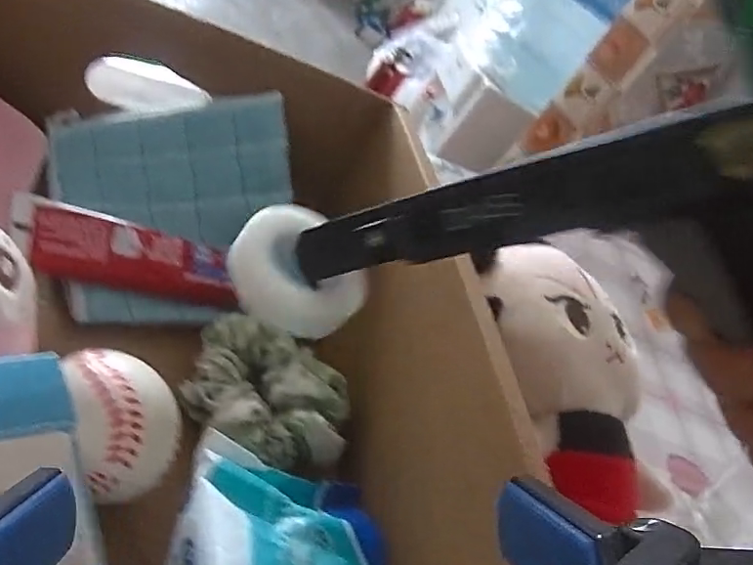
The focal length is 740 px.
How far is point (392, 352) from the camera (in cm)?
33.5
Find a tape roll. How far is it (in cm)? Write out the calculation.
Position in the image: (286, 278)
Opposite edges: (250, 218), (333, 331)
Size in pixels = sqrt((333 - 250)^2 + (331 - 218)^2) = 140 px
True size ≈ 4.6 cm
Distance from the camera = focal length * true size / size in pixels = 740 * 4.6 / 140 = 24.3 cm
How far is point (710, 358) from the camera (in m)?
0.190
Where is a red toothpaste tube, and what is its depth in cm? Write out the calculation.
Position in the image: (130, 253)
Opposite edges: (124, 291), (142, 228)
Size in pixels = sqrt((142 - 124)^2 + (291 - 228)^2) = 66 px
True size ≈ 3.2 cm
Distance from the camera = focal length * true size / size in pixels = 740 * 3.2 / 66 = 35.9 cm
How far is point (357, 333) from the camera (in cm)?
36.7
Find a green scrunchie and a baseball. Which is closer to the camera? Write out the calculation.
Green scrunchie: at (267, 390), depth ≈ 33.6 cm
Baseball: at (125, 439), depth ≈ 24.1 cm
Comparison: 24.1 < 33.6
Closer to the camera: baseball
